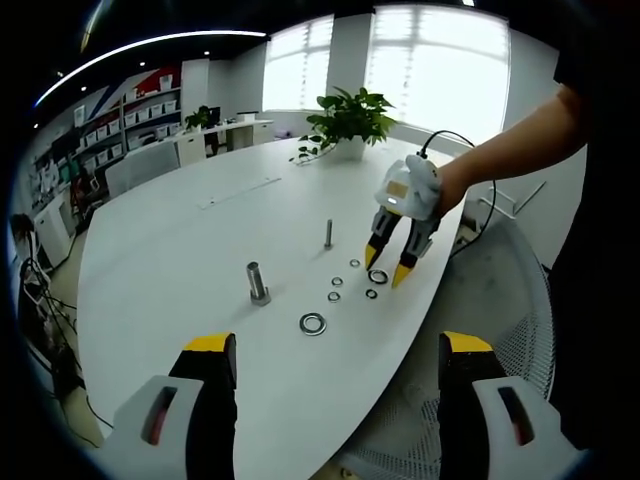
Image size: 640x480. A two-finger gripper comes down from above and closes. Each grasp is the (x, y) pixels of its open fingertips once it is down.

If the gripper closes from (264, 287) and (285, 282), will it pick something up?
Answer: No

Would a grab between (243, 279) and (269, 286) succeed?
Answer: Yes

